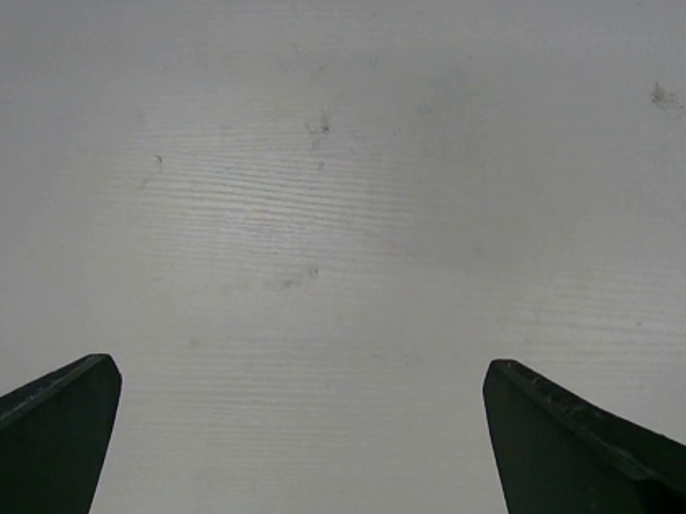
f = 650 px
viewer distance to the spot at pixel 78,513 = 12.3 centimetres
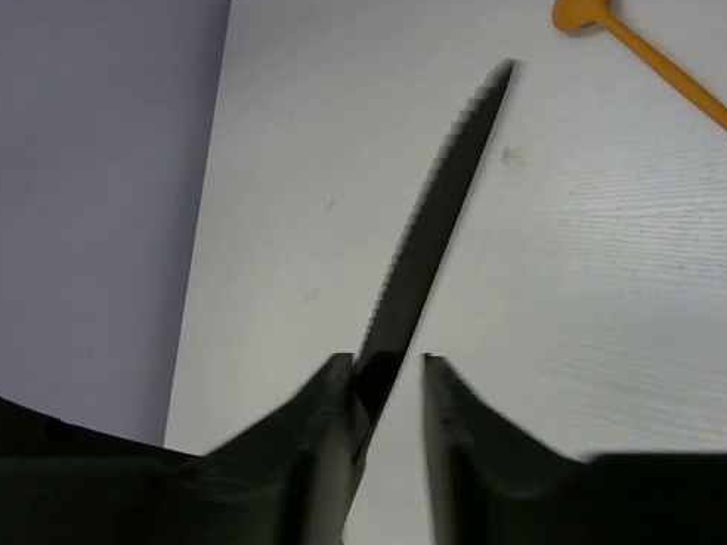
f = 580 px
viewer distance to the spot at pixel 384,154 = 47.7 centimetres
